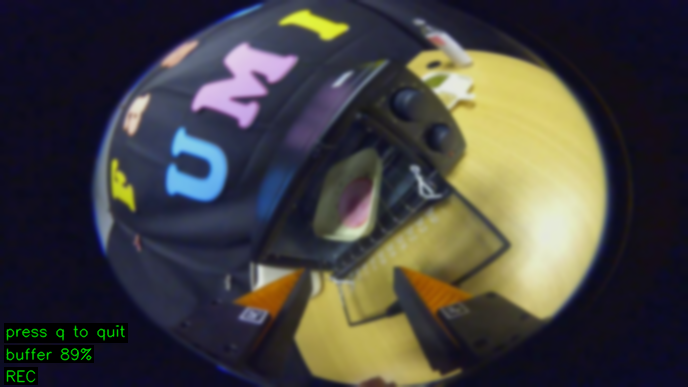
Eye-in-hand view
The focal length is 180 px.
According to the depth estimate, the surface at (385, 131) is 150 mm from the camera.
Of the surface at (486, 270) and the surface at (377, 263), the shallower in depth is the surface at (486, 270).
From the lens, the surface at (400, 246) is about 264 mm away.
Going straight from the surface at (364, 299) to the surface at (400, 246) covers 137 mm.
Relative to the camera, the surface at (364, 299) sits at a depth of 277 mm.
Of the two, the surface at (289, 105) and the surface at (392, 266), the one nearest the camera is the surface at (392, 266).
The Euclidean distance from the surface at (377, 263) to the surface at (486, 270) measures 185 mm.
